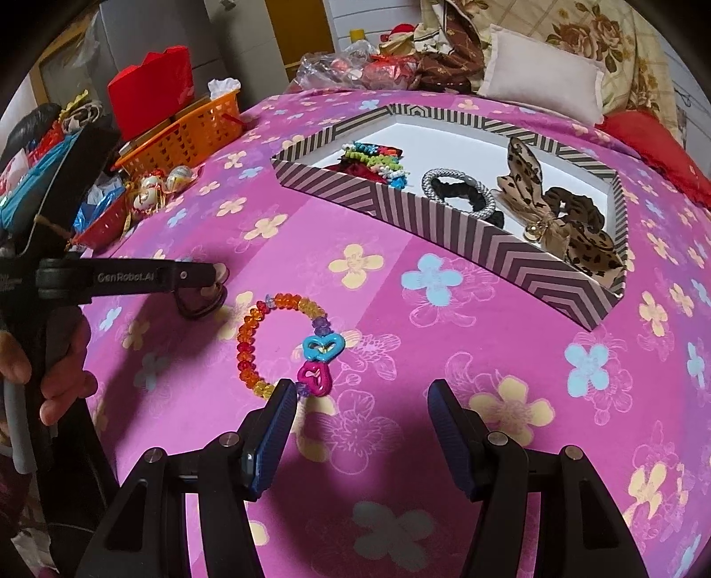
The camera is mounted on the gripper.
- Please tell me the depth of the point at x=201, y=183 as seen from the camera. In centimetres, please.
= 36.0
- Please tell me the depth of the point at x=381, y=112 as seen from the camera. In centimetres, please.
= 31.4
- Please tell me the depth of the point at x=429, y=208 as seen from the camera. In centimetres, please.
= 16.1
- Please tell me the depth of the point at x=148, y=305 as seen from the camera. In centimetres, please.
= 21.0
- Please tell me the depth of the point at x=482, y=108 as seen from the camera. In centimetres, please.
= 36.9
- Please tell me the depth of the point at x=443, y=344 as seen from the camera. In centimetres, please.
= 14.3
